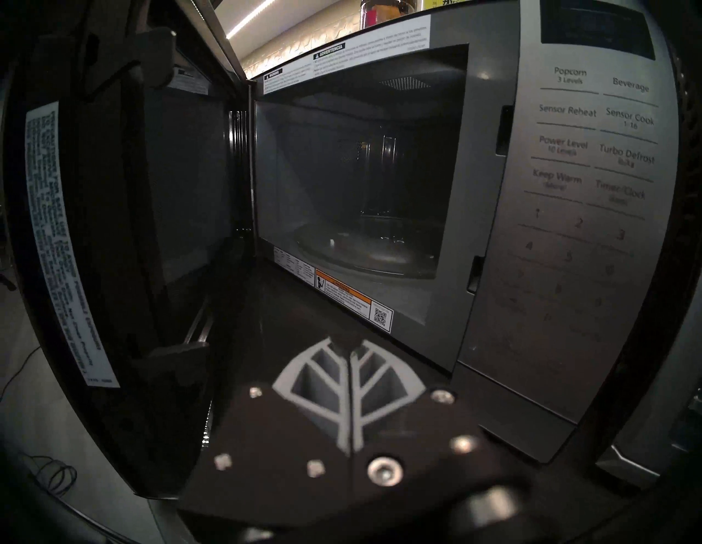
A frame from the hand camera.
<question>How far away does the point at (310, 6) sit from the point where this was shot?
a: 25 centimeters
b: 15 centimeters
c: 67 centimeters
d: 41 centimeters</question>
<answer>c</answer>
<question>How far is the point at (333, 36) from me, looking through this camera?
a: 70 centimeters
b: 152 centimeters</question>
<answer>a</answer>
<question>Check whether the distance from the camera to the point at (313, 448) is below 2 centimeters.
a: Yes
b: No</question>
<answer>b</answer>
